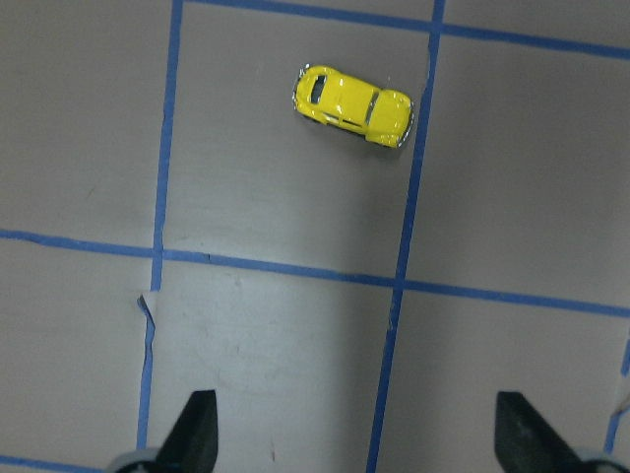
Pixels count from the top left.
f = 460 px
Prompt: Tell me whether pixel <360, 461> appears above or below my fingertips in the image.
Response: Below.

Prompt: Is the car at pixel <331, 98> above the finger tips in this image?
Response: Yes.

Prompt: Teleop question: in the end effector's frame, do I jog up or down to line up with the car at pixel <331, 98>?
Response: Up.

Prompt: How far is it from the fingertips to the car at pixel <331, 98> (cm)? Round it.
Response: 30 centimetres.

